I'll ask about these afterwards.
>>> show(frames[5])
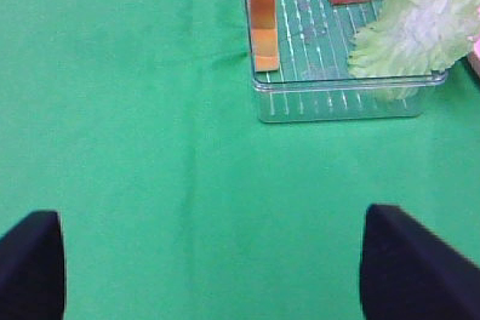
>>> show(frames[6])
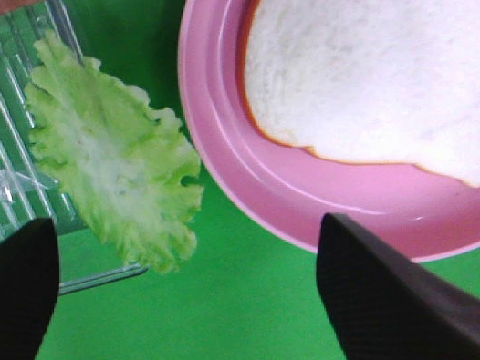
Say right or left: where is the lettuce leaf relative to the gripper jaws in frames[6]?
left

